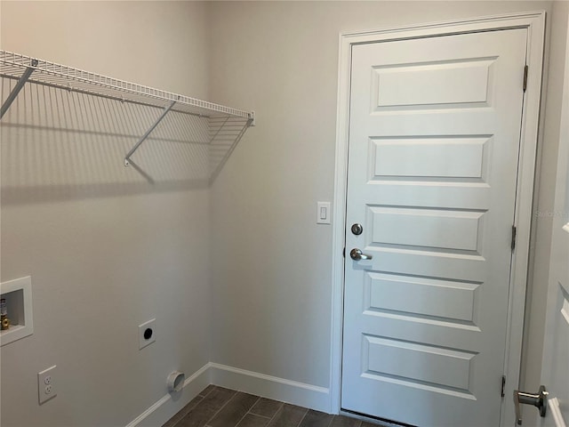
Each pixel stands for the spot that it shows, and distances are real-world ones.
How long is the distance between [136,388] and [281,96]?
1705mm

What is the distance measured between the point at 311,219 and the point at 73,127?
1.25 meters

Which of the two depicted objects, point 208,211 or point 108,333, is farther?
point 208,211

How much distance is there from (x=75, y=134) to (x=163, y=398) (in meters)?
1.46

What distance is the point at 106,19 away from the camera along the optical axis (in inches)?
69.8

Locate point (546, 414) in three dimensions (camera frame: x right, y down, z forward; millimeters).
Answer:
(550, 421, 873)

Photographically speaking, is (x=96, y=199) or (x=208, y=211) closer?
(x=96, y=199)

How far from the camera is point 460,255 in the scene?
6.71ft

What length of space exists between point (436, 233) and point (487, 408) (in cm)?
90

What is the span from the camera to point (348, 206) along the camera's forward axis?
223 cm

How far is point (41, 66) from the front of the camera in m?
1.33

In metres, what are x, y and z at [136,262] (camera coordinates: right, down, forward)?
(-0.72, 0.24, 2.02)

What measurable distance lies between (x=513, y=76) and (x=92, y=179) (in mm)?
1901

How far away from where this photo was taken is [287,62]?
2.29 metres

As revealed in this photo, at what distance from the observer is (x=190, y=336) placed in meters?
2.48

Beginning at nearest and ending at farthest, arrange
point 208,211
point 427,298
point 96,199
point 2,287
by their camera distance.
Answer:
1. point 2,287
2. point 96,199
3. point 427,298
4. point 208,211

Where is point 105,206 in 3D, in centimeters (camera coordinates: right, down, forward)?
(-79, -3, 183)

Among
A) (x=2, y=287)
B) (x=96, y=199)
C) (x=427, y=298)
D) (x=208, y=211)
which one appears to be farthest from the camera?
(x=208, y=211)

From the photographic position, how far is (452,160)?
6.55ft

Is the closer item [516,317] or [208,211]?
[516,317]

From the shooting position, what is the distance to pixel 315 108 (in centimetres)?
225

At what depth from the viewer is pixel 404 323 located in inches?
85.6

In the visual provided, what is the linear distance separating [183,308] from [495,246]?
66.4 inches
